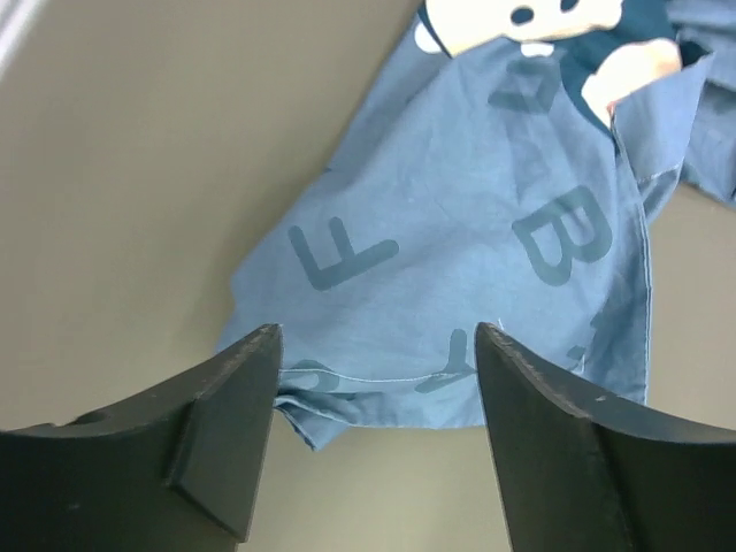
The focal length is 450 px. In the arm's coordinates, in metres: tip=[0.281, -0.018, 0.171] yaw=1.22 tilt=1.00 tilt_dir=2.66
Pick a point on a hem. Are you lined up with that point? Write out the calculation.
Hem: at (380, 373)
Where the gripper would land if it went straight down: (346, 333)
Gap right in the picture ≈ 0.019 m
Gap up in the picture ≈ -0.021 m
Picture right, in the arm's axes = (cos(yaw), sin(yaw)) = (cos(1.22), sin(1.22)) = (0.344, 0.939)
Picture up, in the arm's axes = (-sin(yaw), cos(yaw)) = (-0.939, 0.344)
Move = gap right × picture right + gap up × picture up = 0.019 × (0.344, 0.939) + (-0.021) × (-0.939, 0.344) = (0.026, 0.011) m
Goal = tip + move = (0.281, -0.018) + (0.026, 0.011) = (0.307, -0.007) m
Distance to move = √(0.026² + 0.011²) = 0.028 m
Lined up (within 0.02 m)? 0.028 ≥ 0.02, so no
